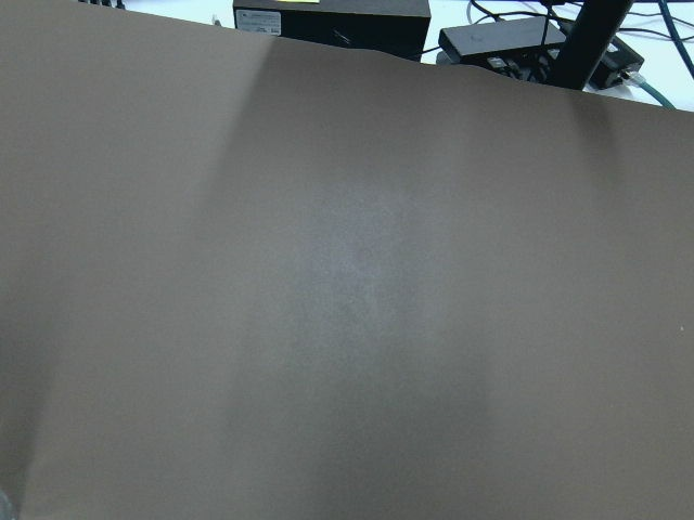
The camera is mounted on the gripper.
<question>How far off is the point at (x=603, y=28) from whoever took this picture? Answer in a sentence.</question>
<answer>I'd say 0.453 m.</answer>
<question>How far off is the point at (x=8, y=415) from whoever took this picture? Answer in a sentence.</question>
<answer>I'd say 0.297 m.</answer>
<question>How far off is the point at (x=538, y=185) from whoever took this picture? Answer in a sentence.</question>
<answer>I'd say 0.415 m.</answer>
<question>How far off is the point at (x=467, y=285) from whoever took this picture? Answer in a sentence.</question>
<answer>I'd say 0.366 m.</answer>
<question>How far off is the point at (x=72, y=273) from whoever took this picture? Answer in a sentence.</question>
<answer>I'd say 0.344 m.</answer>
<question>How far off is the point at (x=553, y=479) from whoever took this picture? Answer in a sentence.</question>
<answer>I'd say 0.306 m.</answer>
